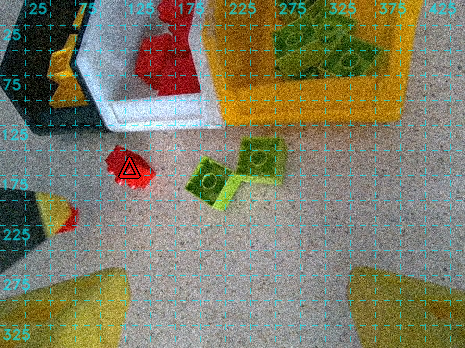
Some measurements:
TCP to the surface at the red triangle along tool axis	15.4 cm
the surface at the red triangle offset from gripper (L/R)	left 9.1 cm
